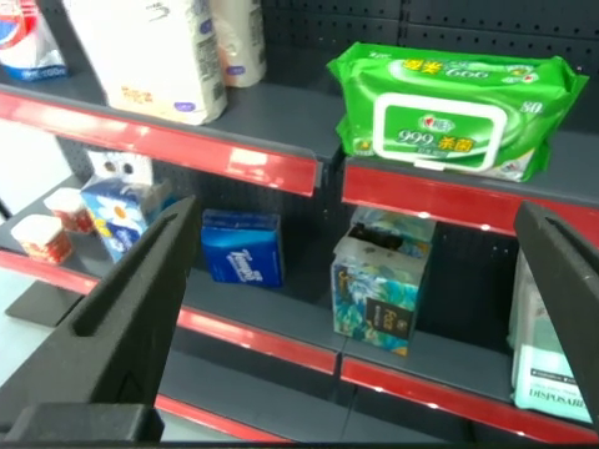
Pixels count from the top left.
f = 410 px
<question>camera to the green wipes pack located at (456, 110) distance pls
Reply in plain English.</question>
<answer>The green wipes pack located at (456, 110) sits about 0.346 m away.</answer>
<question>In this image, is pixel (132, 81) over 0.4 m away from the camera? Answer yes or no.</question>
<answer>Yes</answer>
<question>What's the depth of the blue box located at (241, 246) in this frame? Reply in plain English.</question>
<answer>I'd say 0.749 m.</answer>
